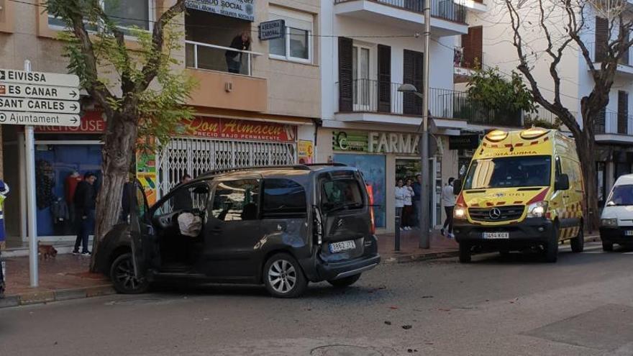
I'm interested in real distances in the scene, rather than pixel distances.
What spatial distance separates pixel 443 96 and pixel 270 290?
15.9 metres

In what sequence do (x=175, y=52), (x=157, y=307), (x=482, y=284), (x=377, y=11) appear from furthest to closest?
(x=377, y=11)
(x=175, y=52)
(x=482, y=284)
(x=157, y=307)

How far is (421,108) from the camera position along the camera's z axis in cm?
2277

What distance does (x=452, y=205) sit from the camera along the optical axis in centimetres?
1970

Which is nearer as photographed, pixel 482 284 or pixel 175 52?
pixel 482 284

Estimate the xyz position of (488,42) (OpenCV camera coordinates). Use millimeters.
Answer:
(7917, -6241, 30969)

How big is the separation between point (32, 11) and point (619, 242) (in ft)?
47.0

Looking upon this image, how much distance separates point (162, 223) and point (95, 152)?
21.1 ft

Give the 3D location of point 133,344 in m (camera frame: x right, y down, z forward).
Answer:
(-1.86, 1.69, 6.80)

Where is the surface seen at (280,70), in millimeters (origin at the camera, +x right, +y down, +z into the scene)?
(-1006, -3047, 18953)

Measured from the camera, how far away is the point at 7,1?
13461 millimetres

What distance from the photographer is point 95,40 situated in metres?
12.1

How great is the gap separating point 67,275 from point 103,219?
116 cm

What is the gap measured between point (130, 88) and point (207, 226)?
322cm

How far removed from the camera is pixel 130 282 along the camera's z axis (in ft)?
34.6

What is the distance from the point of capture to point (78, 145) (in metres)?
15.7

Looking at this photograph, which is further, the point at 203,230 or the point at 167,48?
the point at 167,48

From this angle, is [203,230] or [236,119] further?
[236,119]

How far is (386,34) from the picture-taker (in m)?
22.0

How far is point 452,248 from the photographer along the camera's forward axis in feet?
55.5

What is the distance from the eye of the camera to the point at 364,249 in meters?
10.0

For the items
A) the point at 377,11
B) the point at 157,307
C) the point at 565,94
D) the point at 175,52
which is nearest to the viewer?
the point at 157,307

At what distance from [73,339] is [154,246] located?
3110 mm
